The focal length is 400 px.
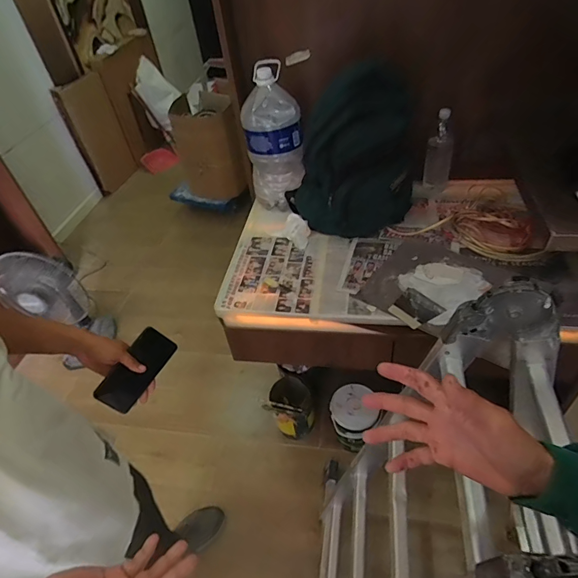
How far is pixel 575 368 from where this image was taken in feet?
3.377

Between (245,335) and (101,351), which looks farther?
(245,335)

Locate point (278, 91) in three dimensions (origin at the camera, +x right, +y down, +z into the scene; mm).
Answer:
(-30, -542, 1104)

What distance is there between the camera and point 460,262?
1.067 meters

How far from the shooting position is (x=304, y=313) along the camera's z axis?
0.997m

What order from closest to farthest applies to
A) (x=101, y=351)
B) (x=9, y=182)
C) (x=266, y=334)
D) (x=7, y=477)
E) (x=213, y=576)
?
(x=7, y=477), (x=101, y=351), (x=266, y=334), (x=213, y=576), (x=9, y=182)

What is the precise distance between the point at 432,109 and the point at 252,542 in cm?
146.8

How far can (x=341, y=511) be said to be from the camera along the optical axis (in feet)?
4.047

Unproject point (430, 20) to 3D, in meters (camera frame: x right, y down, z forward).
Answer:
(0.288, -0.547, 0.819)

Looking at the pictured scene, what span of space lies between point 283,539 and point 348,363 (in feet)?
2.286

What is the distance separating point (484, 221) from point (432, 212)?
0.160 meters

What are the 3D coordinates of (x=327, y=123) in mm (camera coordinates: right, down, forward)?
(105, -445, 1085)

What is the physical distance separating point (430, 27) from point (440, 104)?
0.995 ft

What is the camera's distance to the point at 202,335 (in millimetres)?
2008

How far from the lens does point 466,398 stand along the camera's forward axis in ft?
1.110

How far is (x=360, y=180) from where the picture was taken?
45.25 inches

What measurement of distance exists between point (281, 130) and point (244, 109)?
12.2 centimetres

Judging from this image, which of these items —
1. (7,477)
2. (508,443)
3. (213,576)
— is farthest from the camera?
(213,576)

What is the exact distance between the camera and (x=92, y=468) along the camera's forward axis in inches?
29.24

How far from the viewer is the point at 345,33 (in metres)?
1.000

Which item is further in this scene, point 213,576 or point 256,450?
point 256,450

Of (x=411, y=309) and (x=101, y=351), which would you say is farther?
(x=411, y=309)

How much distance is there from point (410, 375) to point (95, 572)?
1.398ft
